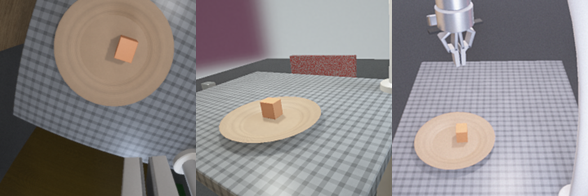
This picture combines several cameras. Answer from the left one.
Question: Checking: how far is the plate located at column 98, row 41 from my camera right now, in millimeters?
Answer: The plate located at column 98, row 41 sits about 324 mm away.

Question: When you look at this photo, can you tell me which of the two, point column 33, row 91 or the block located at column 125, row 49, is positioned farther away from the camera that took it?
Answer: Point column 33, row 91 is further away.

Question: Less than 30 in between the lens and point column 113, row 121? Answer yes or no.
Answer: Yes

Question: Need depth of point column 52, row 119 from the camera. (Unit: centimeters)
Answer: Somewhere near 42.1 cm.

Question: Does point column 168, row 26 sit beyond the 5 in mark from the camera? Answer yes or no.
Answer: Yes

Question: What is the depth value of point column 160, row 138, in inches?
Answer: The depth is 16.1 in.

